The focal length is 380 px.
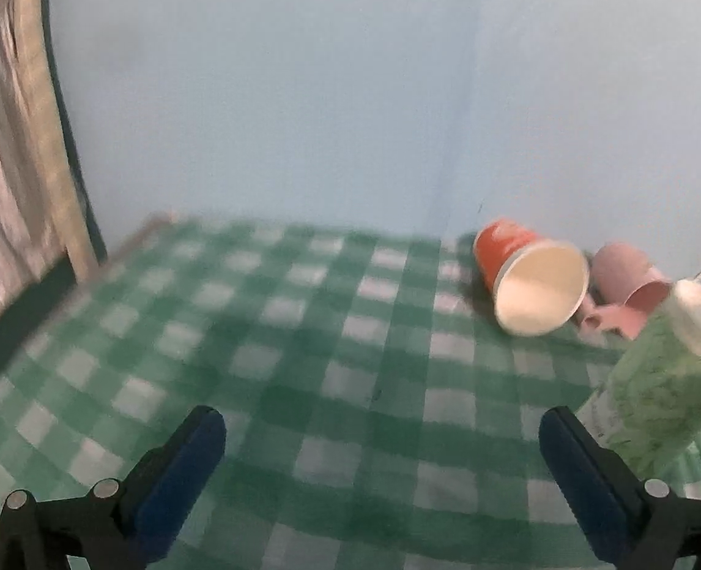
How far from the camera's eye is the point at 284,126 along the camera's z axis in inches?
14.77

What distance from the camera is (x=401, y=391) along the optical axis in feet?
0.805

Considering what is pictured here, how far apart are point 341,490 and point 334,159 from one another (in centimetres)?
32.2

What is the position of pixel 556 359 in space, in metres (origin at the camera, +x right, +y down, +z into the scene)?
(0.172, 0.061, 0.276)

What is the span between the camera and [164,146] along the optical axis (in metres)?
0.399

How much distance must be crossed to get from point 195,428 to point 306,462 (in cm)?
12.6

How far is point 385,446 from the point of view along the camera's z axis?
0.209 meters

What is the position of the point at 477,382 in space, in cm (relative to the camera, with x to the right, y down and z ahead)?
(9.1, 7.0, 25.5)

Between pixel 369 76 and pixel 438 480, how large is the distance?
0.353 metres

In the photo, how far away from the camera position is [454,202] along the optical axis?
1.317 feet

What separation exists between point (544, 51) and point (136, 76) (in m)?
0.457

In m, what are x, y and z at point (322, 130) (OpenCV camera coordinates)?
(-0.031, -0.162, 0.374)

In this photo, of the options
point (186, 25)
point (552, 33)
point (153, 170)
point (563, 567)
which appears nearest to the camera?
point (563, 567)

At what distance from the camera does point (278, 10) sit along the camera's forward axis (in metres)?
0.303

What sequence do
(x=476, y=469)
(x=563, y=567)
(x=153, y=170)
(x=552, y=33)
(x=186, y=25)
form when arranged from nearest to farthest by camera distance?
(x=563, y=567) < (x=476, y=469) < (x=552, y=33) < (x=186, y=25) < (x=153, y=170)

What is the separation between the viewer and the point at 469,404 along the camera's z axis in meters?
0.238

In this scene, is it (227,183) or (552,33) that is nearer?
(552,33)

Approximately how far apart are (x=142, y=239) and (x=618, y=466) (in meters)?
0.462

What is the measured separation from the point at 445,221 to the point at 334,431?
0.927ft

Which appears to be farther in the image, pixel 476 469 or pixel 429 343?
pixel 429 343

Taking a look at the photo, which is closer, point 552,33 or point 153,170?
point 552,33

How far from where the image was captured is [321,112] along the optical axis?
0.363 meters

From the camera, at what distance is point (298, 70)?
1.111 ft
